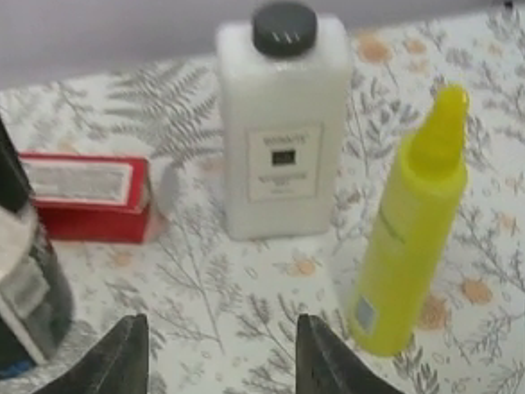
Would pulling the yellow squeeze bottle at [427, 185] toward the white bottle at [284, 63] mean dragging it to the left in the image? Yes
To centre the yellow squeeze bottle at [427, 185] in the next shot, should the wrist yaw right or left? Right
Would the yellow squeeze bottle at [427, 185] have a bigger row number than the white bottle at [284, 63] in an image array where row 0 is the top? Yes
